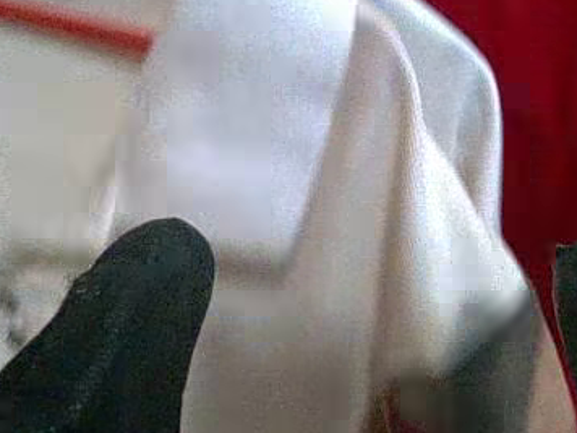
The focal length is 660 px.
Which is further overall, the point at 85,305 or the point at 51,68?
the point at 51,68

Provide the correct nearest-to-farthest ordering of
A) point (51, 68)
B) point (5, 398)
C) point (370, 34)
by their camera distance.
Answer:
point (5, 398)
point (370, 34)
point (51, 68)

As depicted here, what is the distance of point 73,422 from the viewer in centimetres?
6.2

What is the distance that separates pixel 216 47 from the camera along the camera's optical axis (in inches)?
5.61

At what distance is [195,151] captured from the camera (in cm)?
14.8

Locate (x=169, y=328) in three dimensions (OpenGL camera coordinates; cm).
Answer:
(-1.5, -1.4, -8.4)

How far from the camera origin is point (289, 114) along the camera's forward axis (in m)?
0.148

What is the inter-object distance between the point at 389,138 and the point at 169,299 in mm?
80

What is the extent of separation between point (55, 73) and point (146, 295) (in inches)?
5.65

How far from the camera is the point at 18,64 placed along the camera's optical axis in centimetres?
20.5

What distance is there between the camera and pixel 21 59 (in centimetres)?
20.4

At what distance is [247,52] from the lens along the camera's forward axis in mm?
143

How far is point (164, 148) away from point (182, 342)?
6.4 cm

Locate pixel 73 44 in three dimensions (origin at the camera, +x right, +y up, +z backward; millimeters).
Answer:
(-63, 50, -198)

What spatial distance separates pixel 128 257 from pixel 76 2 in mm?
130

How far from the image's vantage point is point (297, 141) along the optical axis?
0.492 feet

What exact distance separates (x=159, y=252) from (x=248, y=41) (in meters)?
0.068

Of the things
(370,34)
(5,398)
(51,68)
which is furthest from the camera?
(51,68)

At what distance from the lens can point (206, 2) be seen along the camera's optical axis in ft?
0.459

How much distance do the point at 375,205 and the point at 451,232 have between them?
0.74 inches

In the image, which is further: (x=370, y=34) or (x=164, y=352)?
(x=370, y=34)

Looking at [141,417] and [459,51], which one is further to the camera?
[459,51]

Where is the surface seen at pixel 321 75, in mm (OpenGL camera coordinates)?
(7, 31, -145)
